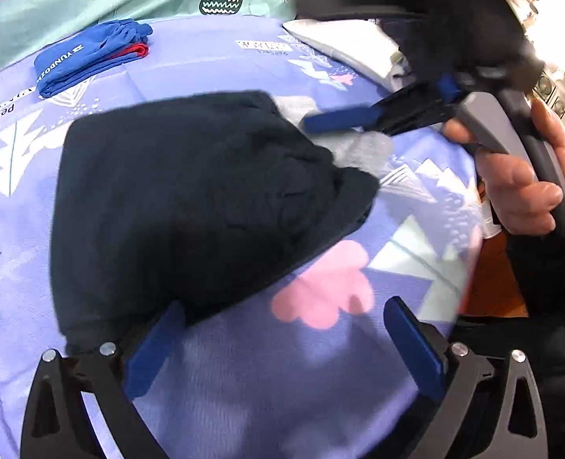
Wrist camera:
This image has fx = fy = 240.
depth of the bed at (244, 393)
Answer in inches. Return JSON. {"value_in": 4}
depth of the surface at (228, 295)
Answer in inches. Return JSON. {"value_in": 5}
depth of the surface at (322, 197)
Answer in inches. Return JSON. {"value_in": 6}
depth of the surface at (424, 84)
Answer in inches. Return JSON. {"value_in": 5}
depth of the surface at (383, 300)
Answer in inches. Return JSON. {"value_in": 6}
